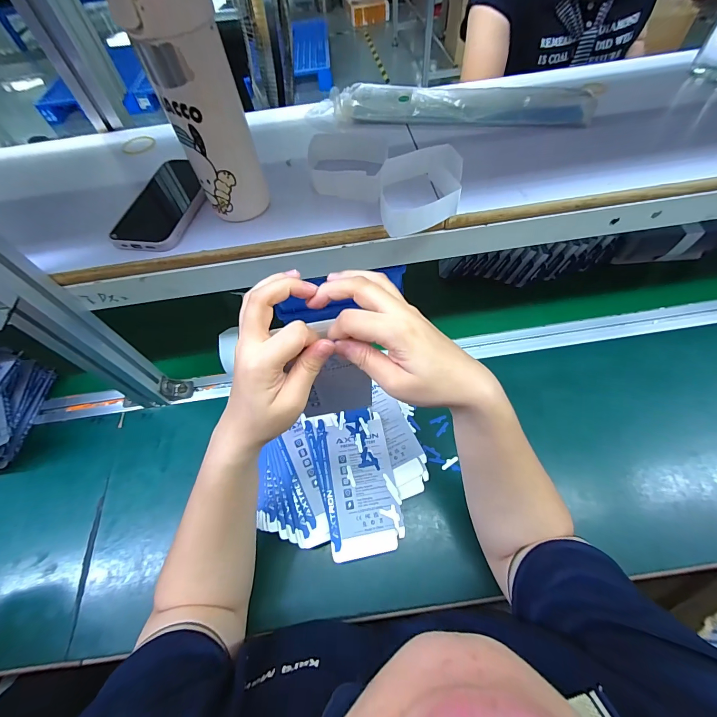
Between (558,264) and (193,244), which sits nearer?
(193,244)

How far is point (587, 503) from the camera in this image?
1.353ft

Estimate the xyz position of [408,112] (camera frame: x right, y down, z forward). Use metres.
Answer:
(0.067, -0.328, 0.450)

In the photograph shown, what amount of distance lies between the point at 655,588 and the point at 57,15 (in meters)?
1.002

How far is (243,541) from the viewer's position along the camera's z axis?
1.044 feet

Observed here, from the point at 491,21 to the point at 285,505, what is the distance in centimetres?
95.6

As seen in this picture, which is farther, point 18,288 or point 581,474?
point 581,474

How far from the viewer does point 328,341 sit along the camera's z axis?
258 mm

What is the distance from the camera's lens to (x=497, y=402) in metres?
0.263

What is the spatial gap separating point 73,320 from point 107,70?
0.372 meters

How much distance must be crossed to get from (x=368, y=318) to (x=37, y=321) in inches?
13.22

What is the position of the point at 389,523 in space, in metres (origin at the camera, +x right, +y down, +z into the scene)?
(0.037, 0.196, 0.402)

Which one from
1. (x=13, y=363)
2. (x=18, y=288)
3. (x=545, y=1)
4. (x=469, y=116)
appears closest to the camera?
(x=18, y=288)

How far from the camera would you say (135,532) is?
0.431 m

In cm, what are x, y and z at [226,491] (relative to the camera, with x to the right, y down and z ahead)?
(-11.3, 11.3, 28.8)

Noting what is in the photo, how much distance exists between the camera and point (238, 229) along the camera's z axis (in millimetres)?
371

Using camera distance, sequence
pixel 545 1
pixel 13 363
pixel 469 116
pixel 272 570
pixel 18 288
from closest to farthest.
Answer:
1. pixel 18 288
2. pixel 272 570
3. pixel 469 116
4. pixel 13 363
5. pixel 545 1

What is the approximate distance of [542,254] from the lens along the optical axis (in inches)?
20.88

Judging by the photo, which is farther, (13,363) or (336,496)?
(13,363)

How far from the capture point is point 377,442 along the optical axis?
44.6cm

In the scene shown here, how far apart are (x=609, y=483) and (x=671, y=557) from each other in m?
0.088

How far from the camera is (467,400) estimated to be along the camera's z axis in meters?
0.254

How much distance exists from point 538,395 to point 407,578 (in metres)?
0.300
